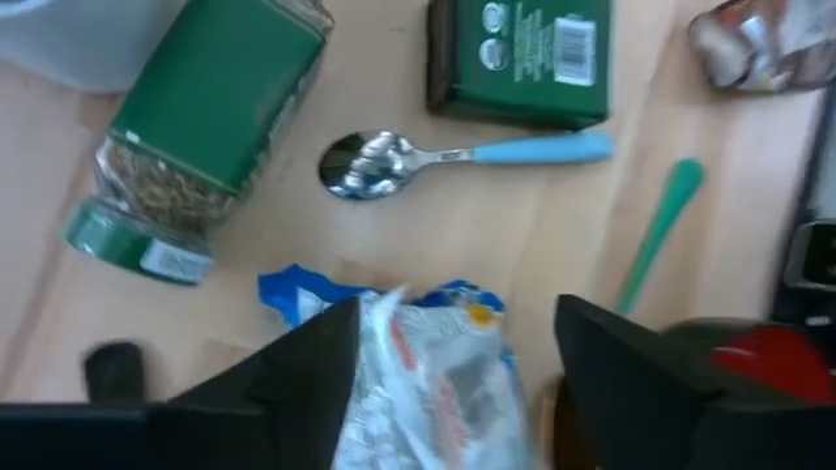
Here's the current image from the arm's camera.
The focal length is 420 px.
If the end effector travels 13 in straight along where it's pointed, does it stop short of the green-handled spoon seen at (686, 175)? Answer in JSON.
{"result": false}
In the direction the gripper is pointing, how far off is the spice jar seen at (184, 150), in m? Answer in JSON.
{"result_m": 0.034}
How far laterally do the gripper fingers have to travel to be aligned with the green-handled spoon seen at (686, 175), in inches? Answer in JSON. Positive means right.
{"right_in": 5.8}
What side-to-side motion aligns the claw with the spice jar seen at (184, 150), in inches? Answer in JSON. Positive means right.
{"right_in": -3.3}
